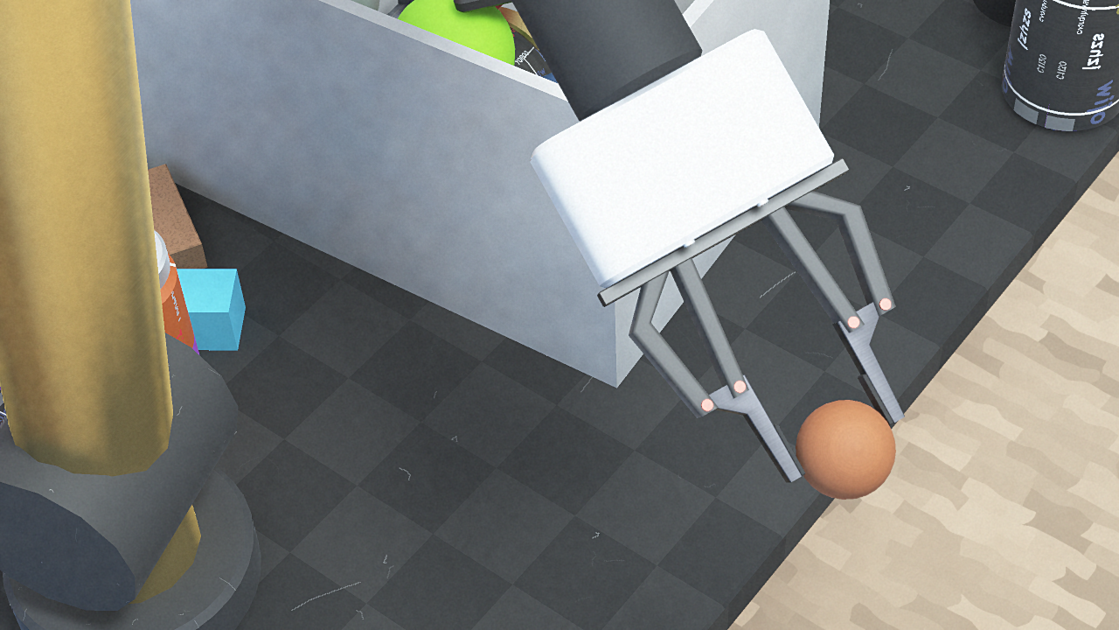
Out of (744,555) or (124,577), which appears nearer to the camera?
(124,577)

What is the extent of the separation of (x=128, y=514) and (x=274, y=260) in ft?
1.06

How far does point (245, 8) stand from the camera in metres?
1.14

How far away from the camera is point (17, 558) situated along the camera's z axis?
1018 millimetres

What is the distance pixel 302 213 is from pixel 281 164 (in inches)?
1.56

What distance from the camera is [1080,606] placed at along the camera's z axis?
207.1cm

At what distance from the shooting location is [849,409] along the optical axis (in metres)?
0.79

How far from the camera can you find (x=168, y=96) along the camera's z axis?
49.27 inches

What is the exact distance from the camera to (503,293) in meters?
1.19

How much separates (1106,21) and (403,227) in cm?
45.5

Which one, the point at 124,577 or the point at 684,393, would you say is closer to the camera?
the point at 684,393

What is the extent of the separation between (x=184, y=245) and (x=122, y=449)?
0.31 m

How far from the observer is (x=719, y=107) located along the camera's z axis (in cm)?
79.1

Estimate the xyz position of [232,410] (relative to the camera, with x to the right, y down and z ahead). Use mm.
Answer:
(-172, 50, 1048)

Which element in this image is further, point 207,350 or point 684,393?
point 207,350

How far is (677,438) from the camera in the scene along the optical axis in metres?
1.17

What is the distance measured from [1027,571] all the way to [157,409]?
134.3 centimetres

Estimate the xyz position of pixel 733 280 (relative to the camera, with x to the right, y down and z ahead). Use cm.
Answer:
(10.8, -2.2, 124.5)

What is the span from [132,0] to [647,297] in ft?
1.75

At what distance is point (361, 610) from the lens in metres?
1.10

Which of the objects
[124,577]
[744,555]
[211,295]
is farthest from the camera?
[211,295]

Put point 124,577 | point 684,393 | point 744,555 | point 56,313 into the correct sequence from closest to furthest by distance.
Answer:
point 684,393 < point 56,313 < point 124,577 < point 744,555

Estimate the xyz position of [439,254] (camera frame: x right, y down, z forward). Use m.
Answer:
(-0.072, -0.037, 1.201)
